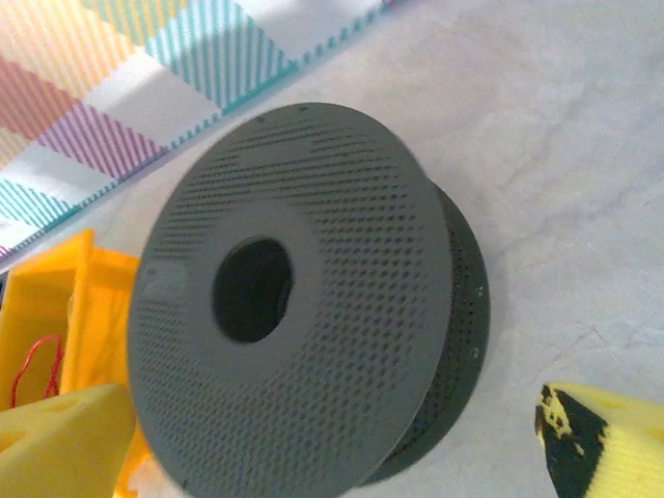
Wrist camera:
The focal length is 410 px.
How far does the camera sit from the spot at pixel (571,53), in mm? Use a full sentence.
The spot at pixel (571,53) sits 211 millimeters from the camera.
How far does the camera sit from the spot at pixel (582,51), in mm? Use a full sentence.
The spot at pixel (582,51) sits 208 millimeters from the camera.
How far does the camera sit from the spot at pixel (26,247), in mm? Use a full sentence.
The spot at pixel (26,247) sits 585 millimeters from the camera.
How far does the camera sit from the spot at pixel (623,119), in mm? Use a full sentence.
The spot at pixel (623,119) sits 189 millimeters from the camera.
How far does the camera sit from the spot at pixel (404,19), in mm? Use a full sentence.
The spot at pixel (404,19) sits 282 millimeters from the camera.
